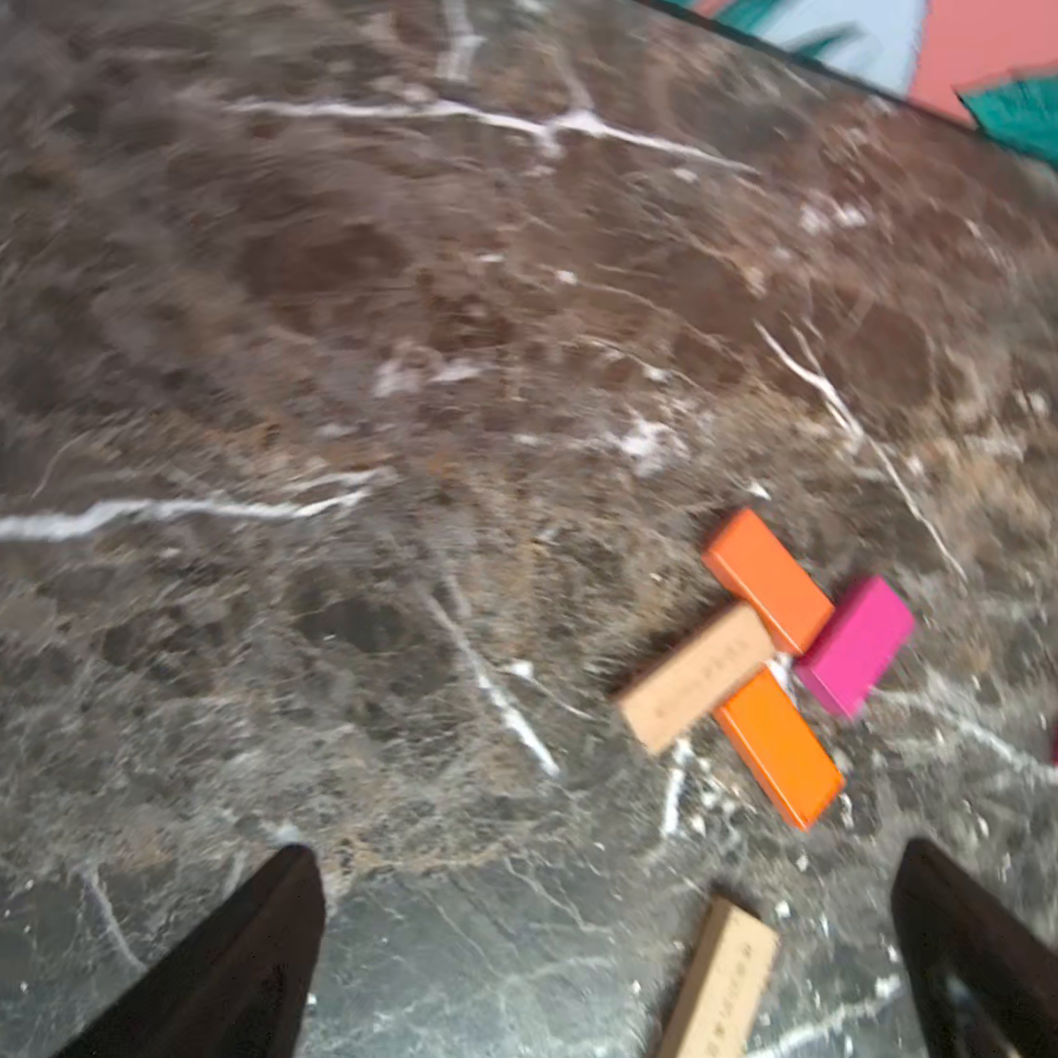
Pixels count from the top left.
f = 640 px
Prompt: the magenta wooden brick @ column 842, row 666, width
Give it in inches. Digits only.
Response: 1.4

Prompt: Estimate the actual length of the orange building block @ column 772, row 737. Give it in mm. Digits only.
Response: 62

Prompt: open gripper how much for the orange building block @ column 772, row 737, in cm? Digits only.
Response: 3.2

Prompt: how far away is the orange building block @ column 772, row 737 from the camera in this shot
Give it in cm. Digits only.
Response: 27.9

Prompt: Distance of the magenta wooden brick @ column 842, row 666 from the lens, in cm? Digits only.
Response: 29.8

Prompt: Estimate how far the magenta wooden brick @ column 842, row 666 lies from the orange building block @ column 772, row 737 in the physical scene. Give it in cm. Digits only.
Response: 4.9

